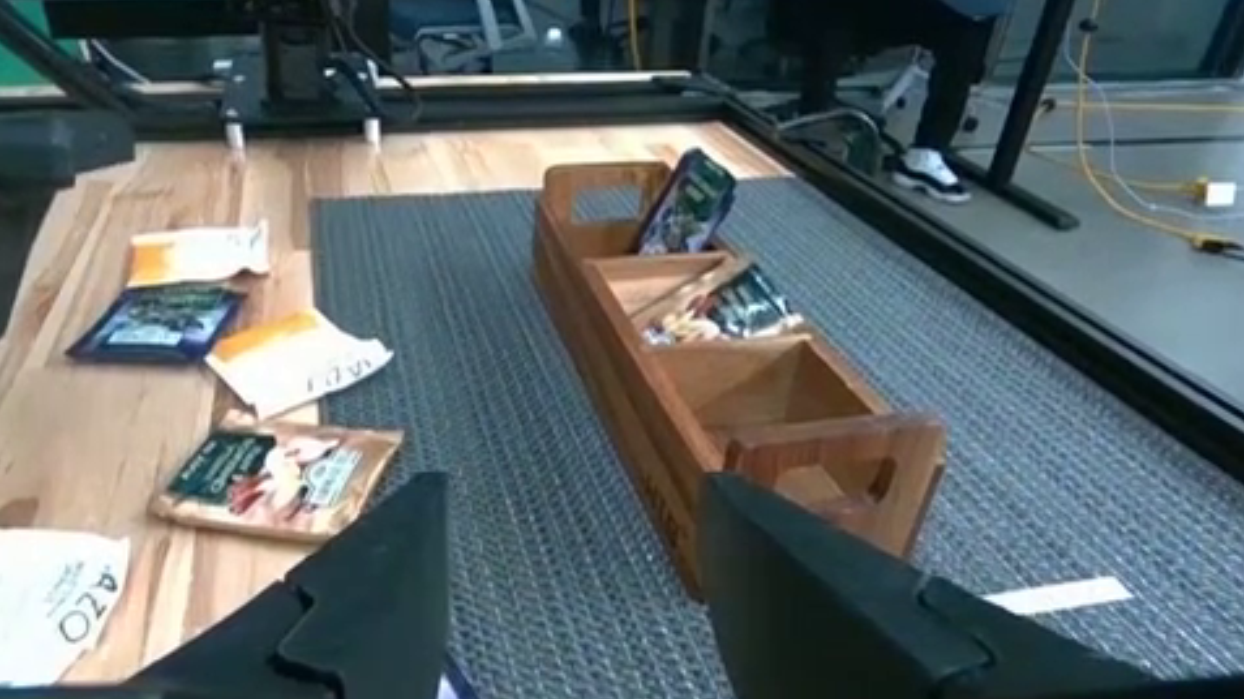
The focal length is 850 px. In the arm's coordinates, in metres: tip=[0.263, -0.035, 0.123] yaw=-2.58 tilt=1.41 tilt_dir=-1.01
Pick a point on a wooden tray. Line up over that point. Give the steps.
Wooden tray: at (757, 408)
Where the gripper would land: below the picture
Gap right in the picture: about 0.092 m
Gap up in the picture: about 0.201 m
Picture right, in the arm's axes = (cos(yaw), sin(yaw)) = (cos(-2.58), sin(-2.58)) = (-0.846, -0.533)
Picture up, in the arm's axes = (-sin(yaw), cos(yaw)) = (0.533, -0.846)
Move = gap right * picture right + gap up * picture up = 0.092 * (-0.846, -0.533) + 0.201 * (0.533, -0.846) = (0.029, -0.219) m
Target = tip + move = (0.263, -0.035) + (0.029, -0.219) = (0.292, -0.254) m
Distance to move = sqrt(0.029^2 + (-0.219)^2) = 0.221 m
Lined up already (within 0.02 m)? 0.221 >= 0.02, so no
